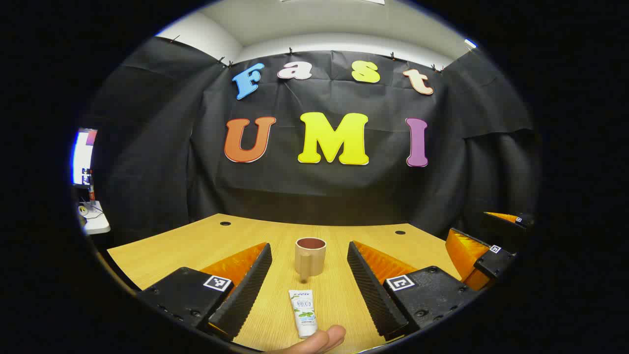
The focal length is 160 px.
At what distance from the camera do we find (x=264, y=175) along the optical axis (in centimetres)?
69.5

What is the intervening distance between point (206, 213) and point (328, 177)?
67.9 centimetres

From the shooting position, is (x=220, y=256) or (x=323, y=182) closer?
(x=220, y=256)

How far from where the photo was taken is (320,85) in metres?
0.704

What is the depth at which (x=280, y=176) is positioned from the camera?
2.274 ft

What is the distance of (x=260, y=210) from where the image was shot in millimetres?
702

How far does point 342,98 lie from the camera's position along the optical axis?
699 millimetres

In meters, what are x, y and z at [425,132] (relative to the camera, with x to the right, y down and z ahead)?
(0.621, -0.307, 0.661)

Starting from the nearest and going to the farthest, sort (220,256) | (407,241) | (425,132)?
1. (220,256)
2. (407,241)
3. (425,132)

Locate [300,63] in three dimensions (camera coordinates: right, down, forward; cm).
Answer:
(-7.6, -82.1, 70.6)

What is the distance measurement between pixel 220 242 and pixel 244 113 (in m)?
0.713

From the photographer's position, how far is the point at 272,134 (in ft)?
2.327

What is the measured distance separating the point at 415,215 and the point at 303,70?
110.8 centimetres

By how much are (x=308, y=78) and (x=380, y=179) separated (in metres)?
0.727

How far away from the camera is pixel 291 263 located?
360 mm

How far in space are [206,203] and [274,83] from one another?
853 mm

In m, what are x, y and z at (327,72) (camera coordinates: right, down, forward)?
(0.089, -0.729, 0.710)

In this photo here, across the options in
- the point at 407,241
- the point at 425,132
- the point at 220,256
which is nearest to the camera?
the point at 220,256

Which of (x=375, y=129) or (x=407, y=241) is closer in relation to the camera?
(x=407, y=241)

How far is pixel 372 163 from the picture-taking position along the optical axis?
68.1 cm

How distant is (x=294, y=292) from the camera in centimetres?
23.8

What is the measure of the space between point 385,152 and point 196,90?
46.22 inches

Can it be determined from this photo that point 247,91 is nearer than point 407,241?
No
